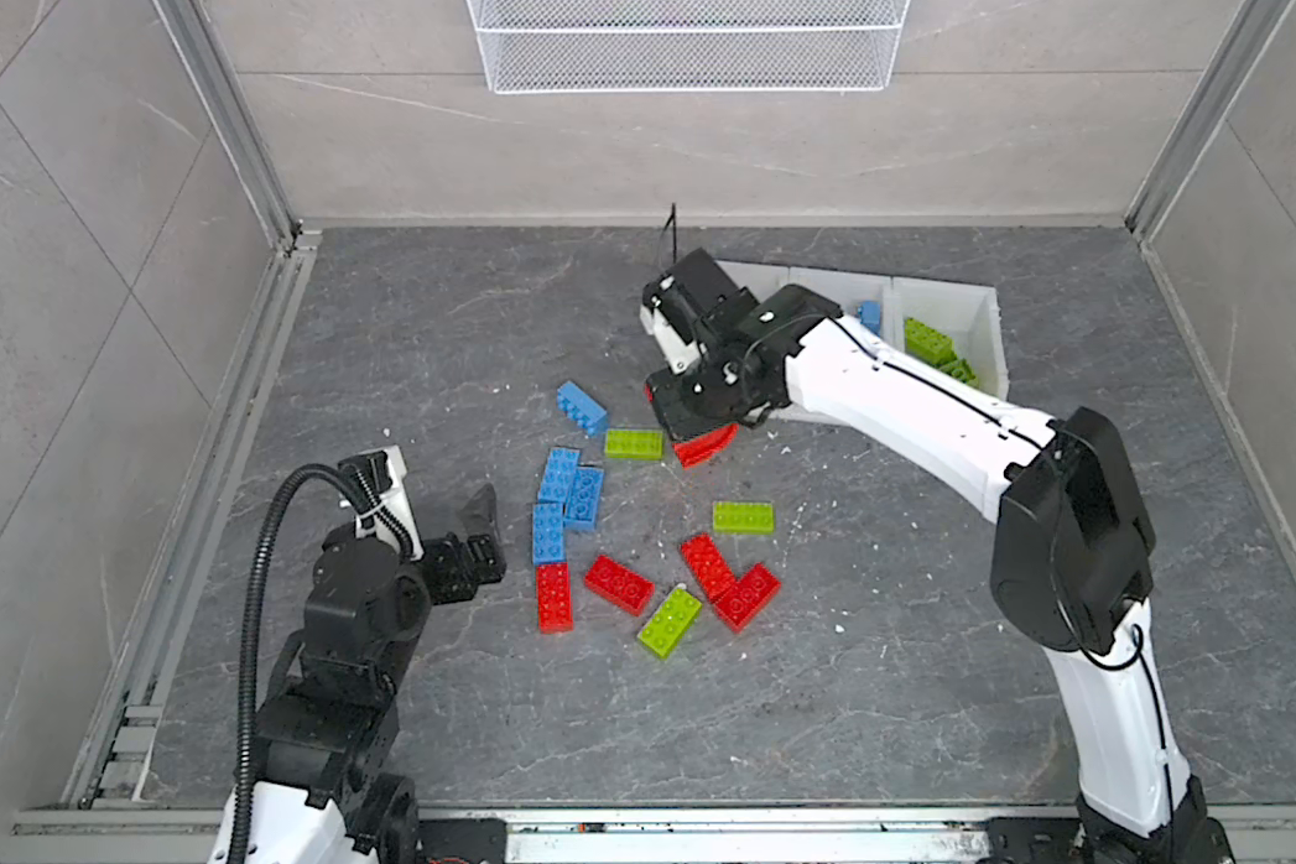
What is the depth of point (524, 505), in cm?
96.2
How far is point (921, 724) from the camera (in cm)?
83.0
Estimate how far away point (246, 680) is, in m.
0.548
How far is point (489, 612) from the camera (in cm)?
89.5
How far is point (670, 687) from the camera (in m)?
0.849
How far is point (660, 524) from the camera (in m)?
0.952
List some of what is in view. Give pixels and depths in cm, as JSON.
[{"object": "black corrugated cable hose", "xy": [327, 469], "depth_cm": 62.6}, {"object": "blue lego brick", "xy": [550, 515], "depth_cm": 93.9}, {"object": "red lego brick upright", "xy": [555, 586], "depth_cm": 89.4}, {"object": "red lego brick small", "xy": [624, 587], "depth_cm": 89.1}, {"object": "blue lego brick", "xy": [587, 412], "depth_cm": 101.1}, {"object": "red lego brick", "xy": [747, 594], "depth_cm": 88.7}]
